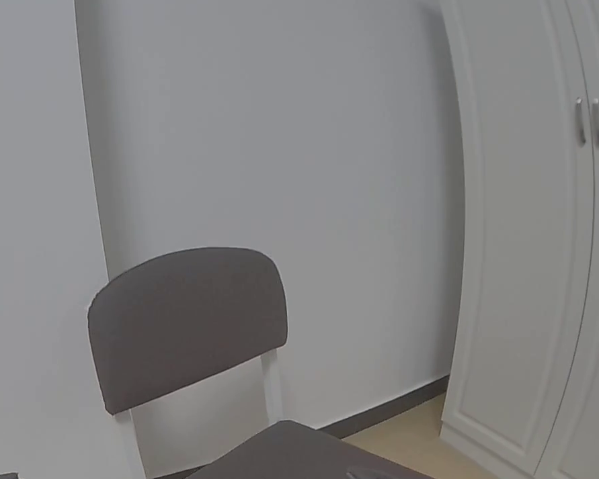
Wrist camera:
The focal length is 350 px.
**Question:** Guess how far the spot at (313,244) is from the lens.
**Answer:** Roughly 107.4 centimetres.

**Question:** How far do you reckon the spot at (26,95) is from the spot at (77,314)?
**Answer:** Around 37.9 centimetres, point to point.

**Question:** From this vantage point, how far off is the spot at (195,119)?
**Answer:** Its depth is about 86.0 centimetres.

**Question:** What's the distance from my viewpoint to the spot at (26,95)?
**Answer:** The spot at (26,95) sits about 42.6 centimetres away.

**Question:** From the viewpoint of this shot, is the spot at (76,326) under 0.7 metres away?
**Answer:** yes

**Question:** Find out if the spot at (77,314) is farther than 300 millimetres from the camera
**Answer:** yes

